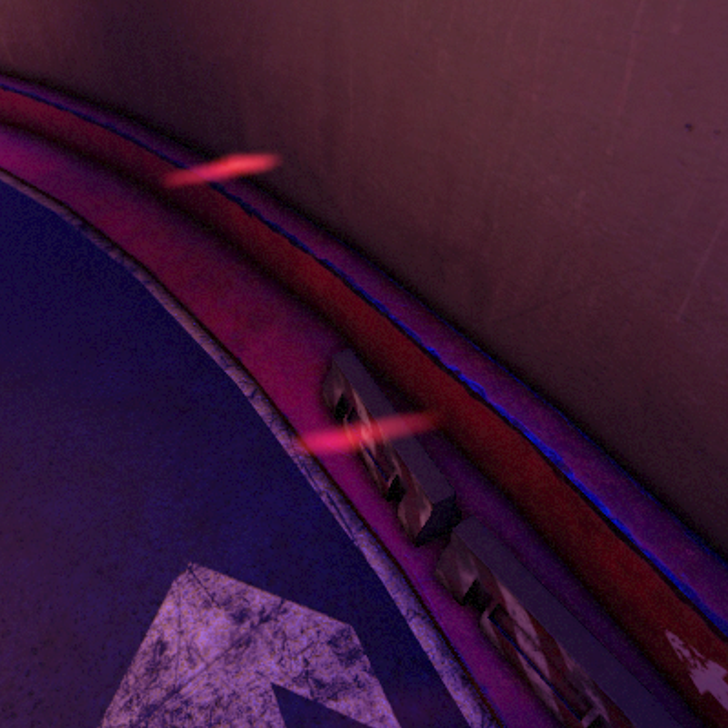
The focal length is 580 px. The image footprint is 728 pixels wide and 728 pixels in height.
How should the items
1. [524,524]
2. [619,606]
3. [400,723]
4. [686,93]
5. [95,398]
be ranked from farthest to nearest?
[95,398] > [524,524] > [619,606] > [400,723] > [686,93]

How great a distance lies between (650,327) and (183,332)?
23.3ft

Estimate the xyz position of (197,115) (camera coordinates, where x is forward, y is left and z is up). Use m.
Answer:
(10.71, 3.30, 4.93)

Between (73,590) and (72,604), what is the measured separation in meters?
0.16

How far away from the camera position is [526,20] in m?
5.04

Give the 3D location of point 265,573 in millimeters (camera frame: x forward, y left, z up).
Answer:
(7252, 1225, -2443)

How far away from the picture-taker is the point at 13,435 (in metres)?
8.34

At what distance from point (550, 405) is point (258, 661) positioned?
14.1 feet

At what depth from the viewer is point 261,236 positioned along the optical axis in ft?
33.3

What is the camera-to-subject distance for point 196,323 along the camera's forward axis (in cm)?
1003

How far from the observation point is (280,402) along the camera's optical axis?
28.8 ft

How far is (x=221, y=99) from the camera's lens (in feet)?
32.4

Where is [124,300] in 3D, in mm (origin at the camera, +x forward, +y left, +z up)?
(10407, 4515, 1203)

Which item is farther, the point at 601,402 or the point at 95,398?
the point at 95,398

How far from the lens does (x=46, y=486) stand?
7824mm

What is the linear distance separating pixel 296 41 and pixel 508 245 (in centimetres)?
420

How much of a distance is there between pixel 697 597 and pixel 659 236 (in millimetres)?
3198

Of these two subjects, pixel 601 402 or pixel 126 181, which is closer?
pixel 601 402

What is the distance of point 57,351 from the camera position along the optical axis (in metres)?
9.49

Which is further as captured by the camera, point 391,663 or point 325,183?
point 325,183

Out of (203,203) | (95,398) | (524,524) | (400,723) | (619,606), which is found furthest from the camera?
(203,203)

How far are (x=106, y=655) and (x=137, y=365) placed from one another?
4292 mm

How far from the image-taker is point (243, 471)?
813 cm
